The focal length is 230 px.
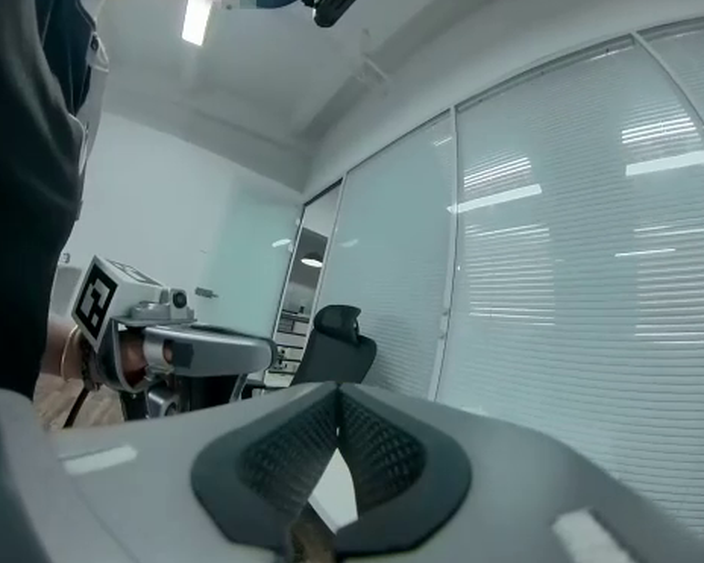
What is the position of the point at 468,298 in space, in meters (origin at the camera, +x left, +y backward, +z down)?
(-0.458, -0.861, 0.068)

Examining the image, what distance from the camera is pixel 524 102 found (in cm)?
78.3

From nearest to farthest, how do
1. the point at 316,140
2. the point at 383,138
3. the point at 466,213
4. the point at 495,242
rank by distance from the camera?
the point at 495,242 → the point at 466,213 → the point at 383,138 → the point at 316,140

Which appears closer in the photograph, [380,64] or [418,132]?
[418,132]

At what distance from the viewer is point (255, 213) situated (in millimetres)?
2408

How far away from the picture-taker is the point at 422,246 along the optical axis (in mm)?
1108

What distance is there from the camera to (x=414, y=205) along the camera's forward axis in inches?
47.98

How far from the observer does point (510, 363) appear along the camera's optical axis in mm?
674

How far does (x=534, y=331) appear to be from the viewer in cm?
63.9

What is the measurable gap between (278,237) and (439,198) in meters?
1.963

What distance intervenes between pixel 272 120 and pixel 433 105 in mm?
2254

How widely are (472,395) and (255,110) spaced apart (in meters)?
3.533

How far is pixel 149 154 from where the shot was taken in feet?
5.629

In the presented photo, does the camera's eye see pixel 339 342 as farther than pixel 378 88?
No

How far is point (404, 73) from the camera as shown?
1643 mm

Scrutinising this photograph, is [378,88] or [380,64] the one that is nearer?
[380,64]

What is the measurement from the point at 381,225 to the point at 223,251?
172.1 cm

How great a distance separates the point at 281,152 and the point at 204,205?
3.938 feet

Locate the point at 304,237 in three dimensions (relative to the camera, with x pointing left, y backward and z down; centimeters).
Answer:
(58.3, -274.2, -53.9)

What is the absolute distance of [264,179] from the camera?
2.476 m

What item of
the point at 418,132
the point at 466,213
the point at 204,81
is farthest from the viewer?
the point at 204,81

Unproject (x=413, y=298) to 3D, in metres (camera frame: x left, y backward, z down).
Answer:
(-0.290, -1.072, 0.080)

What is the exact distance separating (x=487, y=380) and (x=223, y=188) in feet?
9.034
